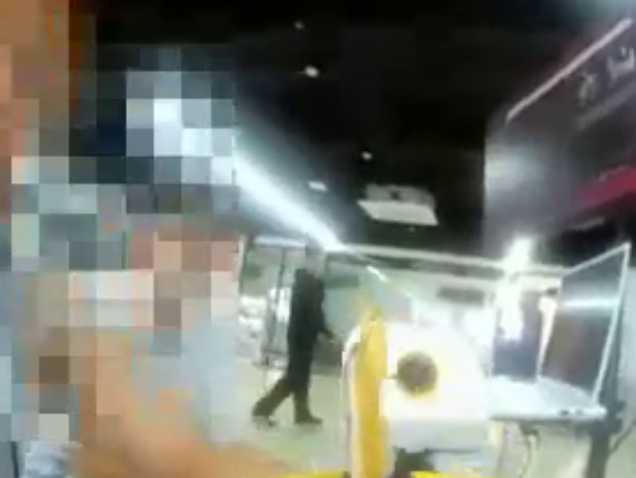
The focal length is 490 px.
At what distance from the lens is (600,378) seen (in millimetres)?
583

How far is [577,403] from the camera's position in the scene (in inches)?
23.28

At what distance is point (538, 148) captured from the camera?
827 mm

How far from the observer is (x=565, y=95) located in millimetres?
740

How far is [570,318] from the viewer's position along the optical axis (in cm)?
77.5

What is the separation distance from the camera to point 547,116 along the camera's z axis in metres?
0.803

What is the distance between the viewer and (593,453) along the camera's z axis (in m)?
0.679

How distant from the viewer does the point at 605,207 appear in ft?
2.021

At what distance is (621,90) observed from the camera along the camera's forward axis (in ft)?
1.918
